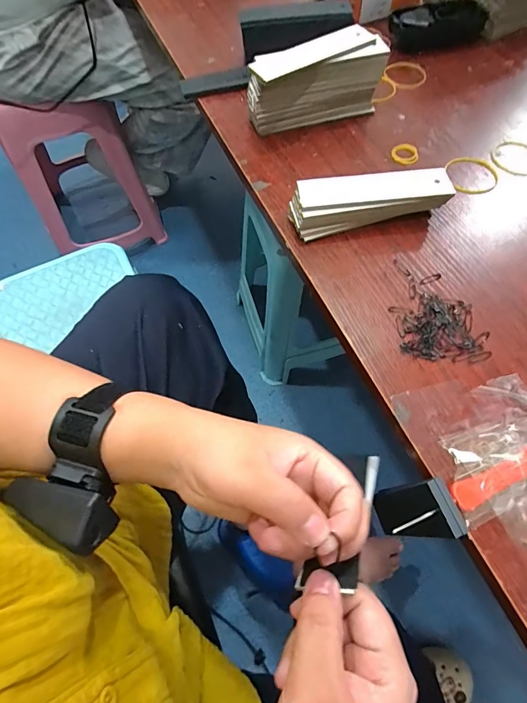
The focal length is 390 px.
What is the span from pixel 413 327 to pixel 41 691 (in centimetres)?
30.0

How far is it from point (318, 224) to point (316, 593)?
0.26m

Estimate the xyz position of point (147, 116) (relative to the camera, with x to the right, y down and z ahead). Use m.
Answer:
(-0.284, -0.574, 0.961)

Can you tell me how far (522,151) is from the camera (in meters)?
0.39

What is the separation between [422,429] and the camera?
25.5cm

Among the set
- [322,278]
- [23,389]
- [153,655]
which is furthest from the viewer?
[322,278]

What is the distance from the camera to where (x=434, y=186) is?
325 millimetres

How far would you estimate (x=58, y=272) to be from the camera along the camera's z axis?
0.68 m

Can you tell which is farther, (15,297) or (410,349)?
(15,297)

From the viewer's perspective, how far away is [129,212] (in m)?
1.38

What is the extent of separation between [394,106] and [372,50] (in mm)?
66

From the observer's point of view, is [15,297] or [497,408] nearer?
[497,408]

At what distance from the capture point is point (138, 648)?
0.804ft

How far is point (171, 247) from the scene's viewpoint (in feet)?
4.34

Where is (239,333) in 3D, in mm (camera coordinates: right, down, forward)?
(-73, -54, 1178)

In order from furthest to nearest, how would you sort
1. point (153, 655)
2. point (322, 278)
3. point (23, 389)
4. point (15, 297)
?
point (15, 297) > point (322, 278) > point (23, 389) > point (153, 655)

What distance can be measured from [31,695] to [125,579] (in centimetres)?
14.4

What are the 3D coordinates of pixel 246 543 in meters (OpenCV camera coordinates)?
(-0.031, 0.352, 0.724)

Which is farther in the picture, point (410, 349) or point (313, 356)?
point (313, 356)

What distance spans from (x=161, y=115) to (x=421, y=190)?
0.85 meters

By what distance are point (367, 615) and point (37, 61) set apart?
1063mm

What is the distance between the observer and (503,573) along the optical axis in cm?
21.4

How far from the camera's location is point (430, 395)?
266 mm
